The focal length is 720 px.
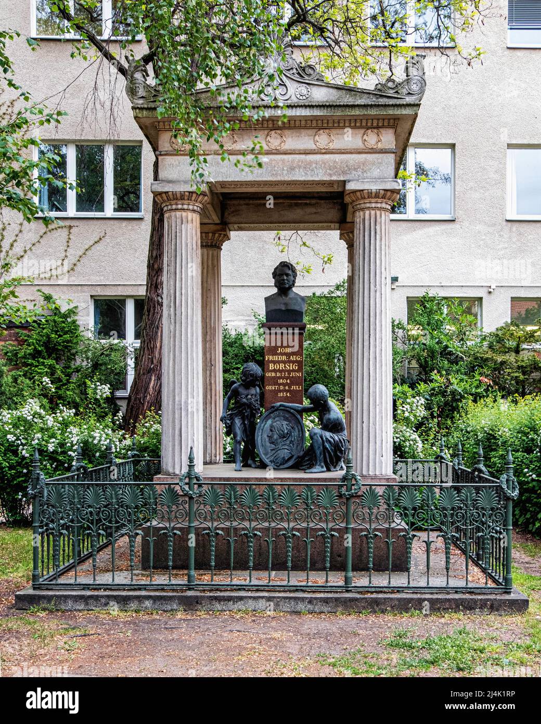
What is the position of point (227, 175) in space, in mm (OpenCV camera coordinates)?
(-475, -2038, 7918)

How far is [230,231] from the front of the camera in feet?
33.9

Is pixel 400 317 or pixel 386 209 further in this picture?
pixel 400 317

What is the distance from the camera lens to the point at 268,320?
9.20 metres

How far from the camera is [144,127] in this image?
794 centimetres

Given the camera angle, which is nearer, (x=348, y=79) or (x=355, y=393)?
(x=355, y=393)

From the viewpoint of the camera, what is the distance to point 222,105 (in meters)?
7.30

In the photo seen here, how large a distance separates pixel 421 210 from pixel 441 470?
9.05 meters

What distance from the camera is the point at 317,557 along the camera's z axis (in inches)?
290

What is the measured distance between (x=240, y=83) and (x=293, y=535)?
461cm

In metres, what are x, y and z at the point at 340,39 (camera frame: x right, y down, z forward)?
(1.42, -6.48, 14.59)

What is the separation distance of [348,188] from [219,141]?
4.78 ft

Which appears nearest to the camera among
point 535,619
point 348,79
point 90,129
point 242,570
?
point 535,619

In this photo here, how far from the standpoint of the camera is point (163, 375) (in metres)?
7.89

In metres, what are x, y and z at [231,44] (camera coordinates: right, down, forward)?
(-0.44, -3.61, 8.24)

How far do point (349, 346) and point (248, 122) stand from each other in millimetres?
3426

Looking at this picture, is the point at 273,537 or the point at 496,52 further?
the point at 496,52

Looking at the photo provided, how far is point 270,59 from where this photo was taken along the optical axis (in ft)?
25.9

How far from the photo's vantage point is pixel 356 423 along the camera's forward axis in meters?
7.77

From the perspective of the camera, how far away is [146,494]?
695 centimetres

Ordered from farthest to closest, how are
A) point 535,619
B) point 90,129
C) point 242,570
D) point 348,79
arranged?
point 90,129
point 348,79
point 242,570
point 535,619

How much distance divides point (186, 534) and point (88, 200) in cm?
1175

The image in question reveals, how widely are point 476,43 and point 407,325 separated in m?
6.82
